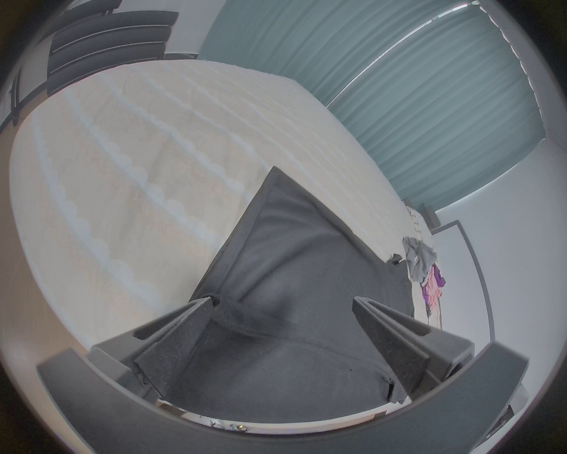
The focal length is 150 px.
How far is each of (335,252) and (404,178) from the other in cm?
172.1

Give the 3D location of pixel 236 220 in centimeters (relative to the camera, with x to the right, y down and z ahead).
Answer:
(-5.5, -0.7, 17.5)

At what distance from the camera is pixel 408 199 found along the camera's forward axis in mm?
1478

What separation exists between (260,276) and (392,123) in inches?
65.51

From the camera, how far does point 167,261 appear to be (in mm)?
117

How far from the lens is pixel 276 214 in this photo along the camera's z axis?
204 mm

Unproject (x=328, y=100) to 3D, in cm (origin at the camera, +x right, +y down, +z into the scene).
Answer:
(41.0, -115.4, 111.8)

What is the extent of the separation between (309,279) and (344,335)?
0.348 feet

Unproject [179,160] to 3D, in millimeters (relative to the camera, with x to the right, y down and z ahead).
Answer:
(-127, -81, 156)

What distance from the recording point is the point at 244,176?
210mm

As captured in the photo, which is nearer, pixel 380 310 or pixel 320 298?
pixel 380 310

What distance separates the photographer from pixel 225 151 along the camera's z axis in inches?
8.12

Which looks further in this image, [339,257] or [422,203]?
[422,203]

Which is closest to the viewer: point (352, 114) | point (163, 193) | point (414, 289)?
point (163, 193)

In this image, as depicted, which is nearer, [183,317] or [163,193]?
[183,317]

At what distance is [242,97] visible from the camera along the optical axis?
1.014 ft

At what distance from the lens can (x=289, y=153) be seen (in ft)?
1.008

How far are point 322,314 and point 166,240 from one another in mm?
199

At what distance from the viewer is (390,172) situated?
136.1cm

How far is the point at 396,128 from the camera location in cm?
104.5

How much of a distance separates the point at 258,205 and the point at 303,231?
0.247ft

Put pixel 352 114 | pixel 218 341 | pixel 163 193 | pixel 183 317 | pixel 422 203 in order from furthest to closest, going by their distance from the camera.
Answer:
pixel 422 203 > pixel 352 114 > pixel 163 193 > pixel 218 341 > pixel 183 317

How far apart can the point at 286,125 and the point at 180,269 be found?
41.1cm
